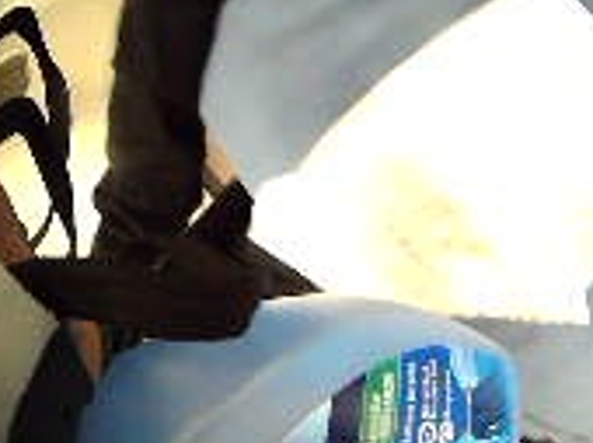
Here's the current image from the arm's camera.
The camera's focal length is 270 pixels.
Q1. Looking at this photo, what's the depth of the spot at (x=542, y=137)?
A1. Approximately 8.4 centimeters

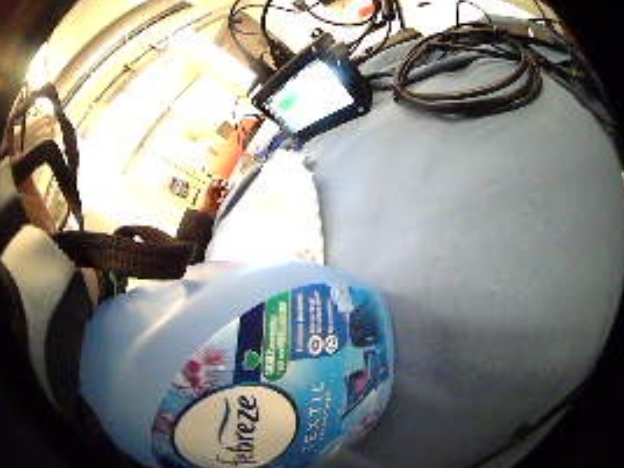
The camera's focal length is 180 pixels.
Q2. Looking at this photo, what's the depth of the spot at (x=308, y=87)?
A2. Approximately 16.9 centimeters

